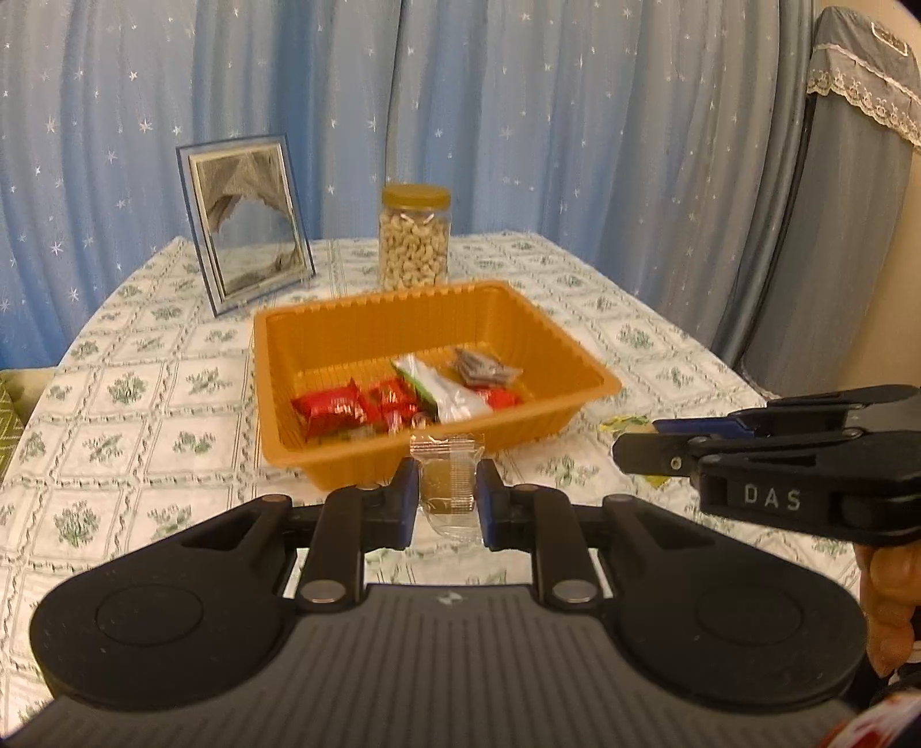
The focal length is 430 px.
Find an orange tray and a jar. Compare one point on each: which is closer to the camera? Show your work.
Orange tray: pixel (321, 344), depth ≈ 41.0 cm
Jar: pixel (414, 211), depth ≈ 52.3 cm
Comparison: 41.0 < 52.3
Closer to the camera: orange tray
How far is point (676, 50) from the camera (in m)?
0.705
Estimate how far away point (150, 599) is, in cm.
4.8
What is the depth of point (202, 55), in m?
0.529
